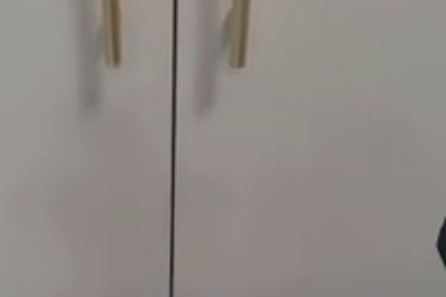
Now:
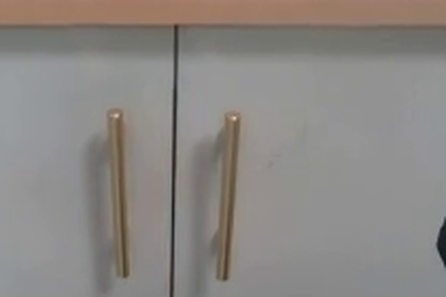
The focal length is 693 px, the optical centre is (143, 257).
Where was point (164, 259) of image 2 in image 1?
[165, 53]
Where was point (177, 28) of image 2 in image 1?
out of view
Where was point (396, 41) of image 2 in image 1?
out of view
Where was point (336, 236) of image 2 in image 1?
[376, 16]
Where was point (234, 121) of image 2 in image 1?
out of view
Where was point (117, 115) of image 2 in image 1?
out of view
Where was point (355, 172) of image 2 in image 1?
out of view
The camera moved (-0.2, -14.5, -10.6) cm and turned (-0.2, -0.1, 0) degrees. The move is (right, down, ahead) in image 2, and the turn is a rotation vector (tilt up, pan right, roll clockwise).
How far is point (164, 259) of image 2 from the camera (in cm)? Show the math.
In image 1: (165, 53)
Lens distortion: small
With the camera's turn undone = (165, 53) rotated by (0.2, 0.1, 0) degrees = (166, 50)
Parallax in y = 50 - 259 = -209 px
Pixels from centre = 50 - 257 = -207 px
Depth = (focal length · move down - pixels from centre · move ahead) / parallax = (693 · (-14.5) - (-207) · (-10.6)) / (-209) = (-10048.5 - 2194.2) / (-209) = -12242.7 / (-209) = 58.6 cm
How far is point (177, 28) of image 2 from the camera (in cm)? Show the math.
In image 1: out of view, so can't triangulate
Depth by eye ≈ 45.4 cm
